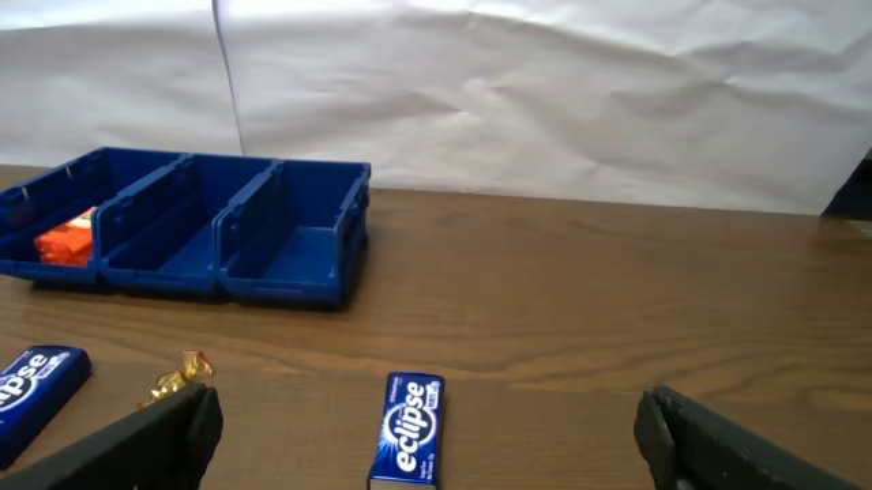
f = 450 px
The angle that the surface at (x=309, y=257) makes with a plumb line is 89 degrees.
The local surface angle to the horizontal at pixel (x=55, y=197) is 88 degrees.
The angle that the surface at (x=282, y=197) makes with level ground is 88 degrees.
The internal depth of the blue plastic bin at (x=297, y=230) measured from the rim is 3.1 in.
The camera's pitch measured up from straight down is 60 degrees.
